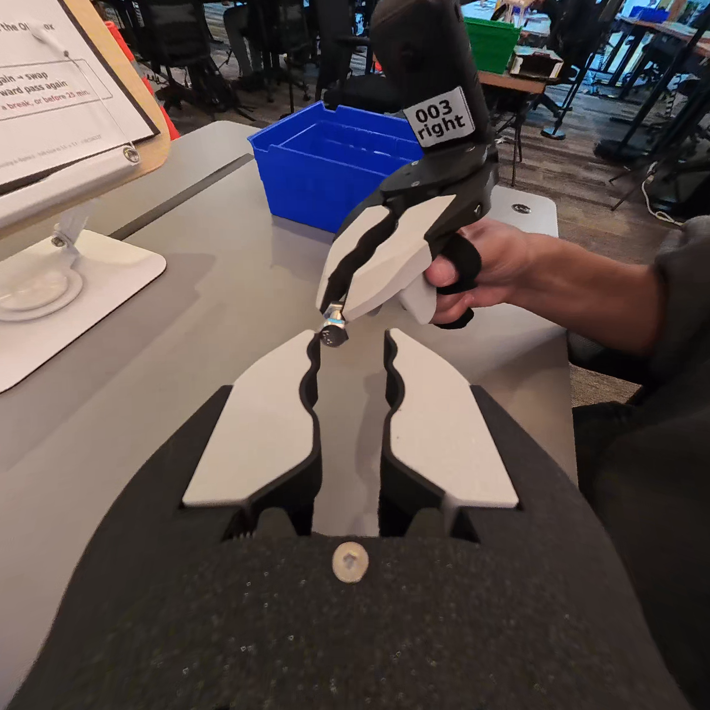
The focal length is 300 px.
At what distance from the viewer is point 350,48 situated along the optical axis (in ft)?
5.251

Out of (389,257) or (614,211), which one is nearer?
(389,257)

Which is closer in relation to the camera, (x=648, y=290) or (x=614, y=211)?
(x=648, y=290)

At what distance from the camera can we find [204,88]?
2.579 m

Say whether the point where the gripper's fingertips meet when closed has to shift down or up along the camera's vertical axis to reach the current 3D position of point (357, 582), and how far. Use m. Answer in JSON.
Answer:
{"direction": "down", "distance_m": 0.046}

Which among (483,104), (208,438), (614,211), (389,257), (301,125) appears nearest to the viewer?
(208,438)

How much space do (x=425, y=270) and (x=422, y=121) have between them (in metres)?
0.106

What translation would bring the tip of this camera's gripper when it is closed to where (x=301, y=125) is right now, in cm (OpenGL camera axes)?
(-8.4, 35.6, -33.3)

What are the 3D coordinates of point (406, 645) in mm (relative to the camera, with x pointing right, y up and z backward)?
(7, -40, -41)

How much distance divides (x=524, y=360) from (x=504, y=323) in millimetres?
56

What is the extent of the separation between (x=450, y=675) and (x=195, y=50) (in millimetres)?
3481

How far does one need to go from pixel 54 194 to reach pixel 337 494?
30.9cm

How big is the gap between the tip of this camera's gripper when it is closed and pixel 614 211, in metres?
2.979

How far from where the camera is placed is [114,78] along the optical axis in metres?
0.268

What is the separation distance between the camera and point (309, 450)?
0.072m

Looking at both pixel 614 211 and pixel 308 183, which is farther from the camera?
pixel 614 211

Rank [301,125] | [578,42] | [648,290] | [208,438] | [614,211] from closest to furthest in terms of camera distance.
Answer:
[208,438]
[648,290]
[301,125]
[614,211]
[578,42]

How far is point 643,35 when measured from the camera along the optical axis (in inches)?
137.13

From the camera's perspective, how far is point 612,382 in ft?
4.038

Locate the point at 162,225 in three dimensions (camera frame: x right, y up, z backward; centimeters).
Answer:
(-27.6, 18.5, -42.7)

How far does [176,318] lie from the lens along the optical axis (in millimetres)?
326

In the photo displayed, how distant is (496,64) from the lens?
124.6 cm

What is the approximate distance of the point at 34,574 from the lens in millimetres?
190

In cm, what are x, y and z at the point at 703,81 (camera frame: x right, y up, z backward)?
(253.5, 198.8, -216.9)

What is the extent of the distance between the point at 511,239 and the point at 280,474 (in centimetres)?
24.1

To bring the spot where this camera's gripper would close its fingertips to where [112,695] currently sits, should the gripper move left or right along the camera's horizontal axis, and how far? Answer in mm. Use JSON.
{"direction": "left", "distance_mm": 29}

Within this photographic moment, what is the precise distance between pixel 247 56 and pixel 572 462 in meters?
4.313
